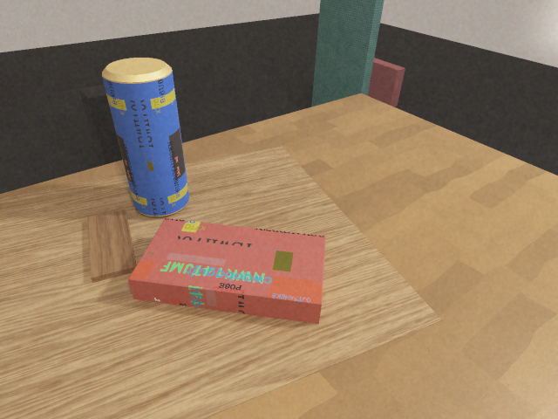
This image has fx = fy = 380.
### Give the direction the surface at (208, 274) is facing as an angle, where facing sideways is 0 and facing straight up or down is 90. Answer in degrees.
90

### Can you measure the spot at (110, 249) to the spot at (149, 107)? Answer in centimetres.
12.1

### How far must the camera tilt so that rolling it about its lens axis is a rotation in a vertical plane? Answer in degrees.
37

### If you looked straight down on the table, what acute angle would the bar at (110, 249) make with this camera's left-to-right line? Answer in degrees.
67

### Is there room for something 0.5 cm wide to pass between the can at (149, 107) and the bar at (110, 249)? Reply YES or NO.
YES

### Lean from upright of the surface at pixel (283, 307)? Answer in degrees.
0

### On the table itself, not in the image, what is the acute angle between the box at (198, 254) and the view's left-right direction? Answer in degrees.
8

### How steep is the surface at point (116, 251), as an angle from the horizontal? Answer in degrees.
0

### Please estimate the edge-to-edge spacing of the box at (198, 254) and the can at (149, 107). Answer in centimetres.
2.7

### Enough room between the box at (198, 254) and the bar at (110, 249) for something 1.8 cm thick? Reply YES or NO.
NO

